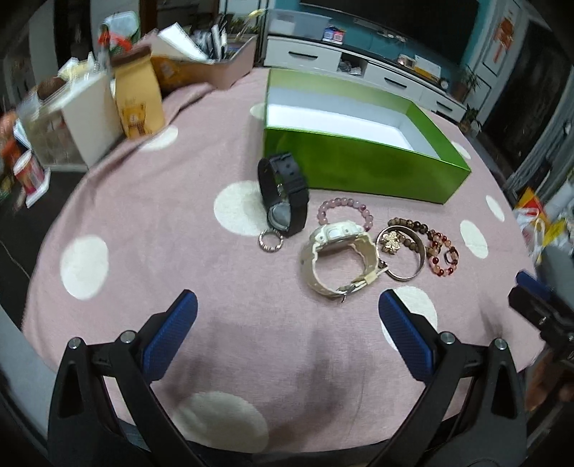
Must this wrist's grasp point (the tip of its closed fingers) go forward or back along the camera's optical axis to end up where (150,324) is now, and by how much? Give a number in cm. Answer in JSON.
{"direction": "back", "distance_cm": 5.8}

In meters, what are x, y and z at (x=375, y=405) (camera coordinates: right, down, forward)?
(0.072, 0.145, 0.126)

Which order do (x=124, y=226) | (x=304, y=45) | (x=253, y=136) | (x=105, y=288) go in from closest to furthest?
1. (x=105, y=288)
2. (x=124, y=226)
3. (x=253, y=136)
4. (x=304, y=45)

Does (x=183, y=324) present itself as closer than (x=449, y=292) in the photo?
Yes

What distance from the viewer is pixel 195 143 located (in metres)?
0.263

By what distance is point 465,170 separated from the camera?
8.36 inches

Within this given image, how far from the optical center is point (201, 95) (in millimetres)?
334

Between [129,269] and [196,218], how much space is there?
0.083 meters

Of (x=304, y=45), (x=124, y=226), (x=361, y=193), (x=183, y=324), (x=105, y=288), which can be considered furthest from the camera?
(x=304, y=45)

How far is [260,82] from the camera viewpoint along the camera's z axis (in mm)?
410

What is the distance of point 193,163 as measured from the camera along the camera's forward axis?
24.1cm

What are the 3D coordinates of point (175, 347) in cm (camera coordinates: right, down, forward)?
(-5.0, 5.3, 7.8)

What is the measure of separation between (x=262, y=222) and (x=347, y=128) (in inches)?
9.44

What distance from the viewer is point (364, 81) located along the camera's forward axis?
1505mm

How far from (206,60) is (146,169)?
25.4cm

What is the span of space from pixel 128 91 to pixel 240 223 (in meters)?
0.243

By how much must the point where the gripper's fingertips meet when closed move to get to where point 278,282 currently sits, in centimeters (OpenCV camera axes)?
(-0.6, 1.1, 4.8)

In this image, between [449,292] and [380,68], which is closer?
[449,292]

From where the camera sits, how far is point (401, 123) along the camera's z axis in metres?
0.367

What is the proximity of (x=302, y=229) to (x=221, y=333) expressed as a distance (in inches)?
4.62

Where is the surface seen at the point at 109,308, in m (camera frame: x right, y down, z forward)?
(-0.154, 0.070, 0.136)

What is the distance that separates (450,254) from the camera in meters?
0.225

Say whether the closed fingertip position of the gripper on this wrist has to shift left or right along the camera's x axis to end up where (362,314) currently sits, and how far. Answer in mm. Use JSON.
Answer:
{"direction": "right", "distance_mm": 65}

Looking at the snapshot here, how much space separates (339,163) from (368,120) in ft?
0.768

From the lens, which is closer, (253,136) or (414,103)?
(253,136)

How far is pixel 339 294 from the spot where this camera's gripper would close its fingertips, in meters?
0.054

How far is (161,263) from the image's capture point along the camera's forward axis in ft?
0.556
